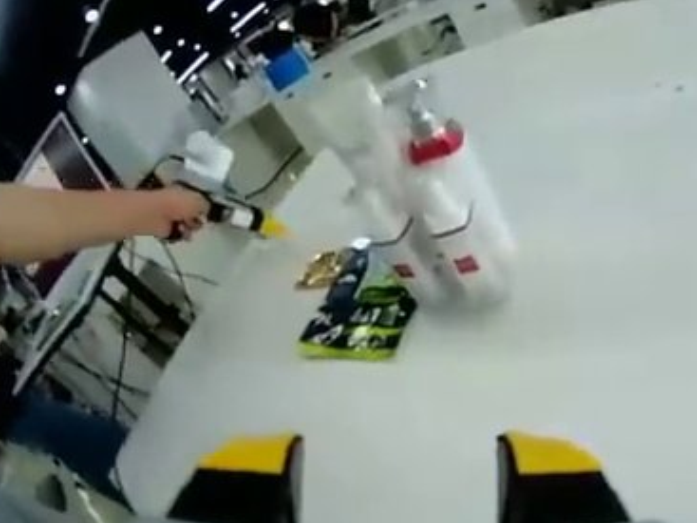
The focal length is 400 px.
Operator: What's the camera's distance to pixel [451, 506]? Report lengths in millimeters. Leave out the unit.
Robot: 195
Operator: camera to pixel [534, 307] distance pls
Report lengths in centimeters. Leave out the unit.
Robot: 26.3
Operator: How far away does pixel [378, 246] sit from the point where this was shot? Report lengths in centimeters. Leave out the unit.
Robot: 28.9
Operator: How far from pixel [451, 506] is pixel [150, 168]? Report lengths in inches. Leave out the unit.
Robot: 189.8
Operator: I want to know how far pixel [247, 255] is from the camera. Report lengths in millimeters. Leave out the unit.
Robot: 677
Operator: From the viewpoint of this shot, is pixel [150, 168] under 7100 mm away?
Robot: yes
